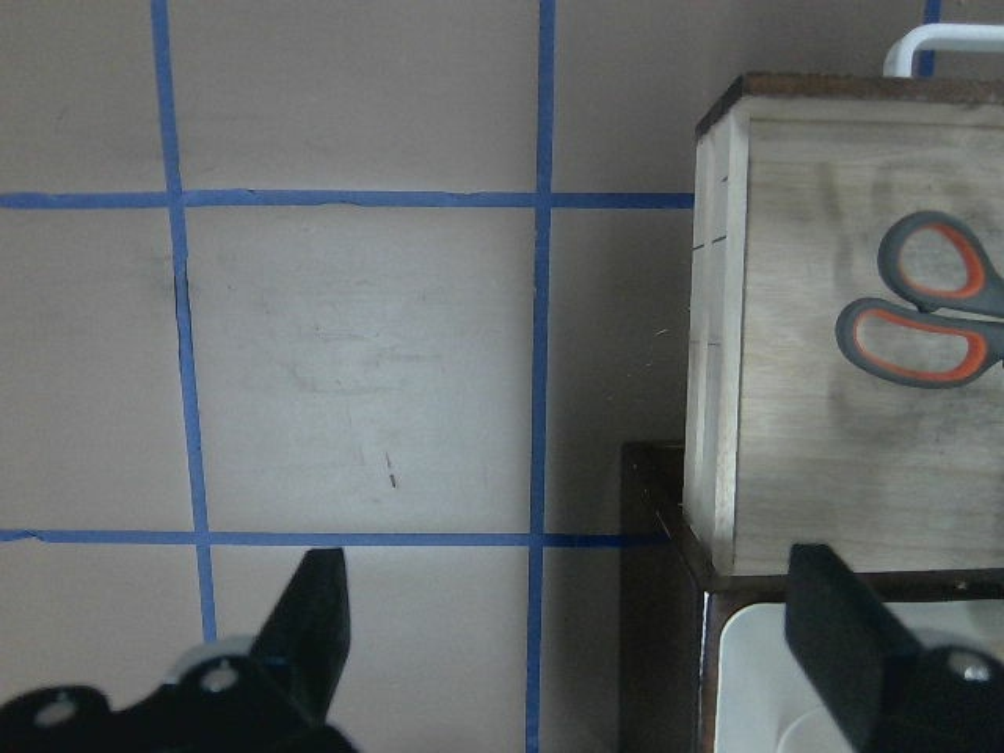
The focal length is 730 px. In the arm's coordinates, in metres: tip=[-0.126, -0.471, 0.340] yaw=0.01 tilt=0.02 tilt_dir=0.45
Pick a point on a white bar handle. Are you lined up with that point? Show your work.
White bar handle: at (960, 38)
Spot straight below the gripper: (532, 332)
Gap right in the image ≈ 0.196 m
Gap up in the image ≈ 0.152 m
Image right, in the arm's axes = (cos(yaw), sin(yaw)) = (cos(0.01), sin(0.01)) = (1.000, 0.010)
Image up, in the arm's axes = (-sin(yaw), cos(yaw)) = (-0.010, 1.000)
Move = gap right · image right + gap up · image up = 0.196 · (1.000, 0.010) + 0.152 · (-0.010, 1.000) = (0.194, 0.154) m
Target = tip + move = (-0.126, -0.471) + (0.194, 0.154) = (0.068, -0.317) m
Distance to move = √(0.194² + 0.154²) = 0.248 m
Lined up (within 0.02 m)? 0.248 ≥ 0.02, so no
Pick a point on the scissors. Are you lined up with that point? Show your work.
Scissors: at (981, 294)
Spot straight below the gripper: (532, 332)
Gap right in the image ≈ 0.228 m
Gap up in the image ≈ 0.033 m
Image right, in the arm's axes = (cos(yaw), sin(yaw)) = (cos(0.01), sin(0.01)) = (1.000, 0.010)
Image up, in the arm's axes = (-sin(yaw), cos(yaw)) = (-0.010, 1.000)
Move = gap right · image right + gap up · image up = 0.228 · (1.000, 0.010) + 0.033 · (-0.010, 1.000) = (0.228, 0.035) m
Target = tip + move = (-0.126, -0.471) + (0.228, 0.035) = (0.102, -0.436) m
Distance to move = √(0.228² + 0.035²) = 0.231 m
Lined up (within 0.02 m)? 0.231 ≥ 0.02, so no
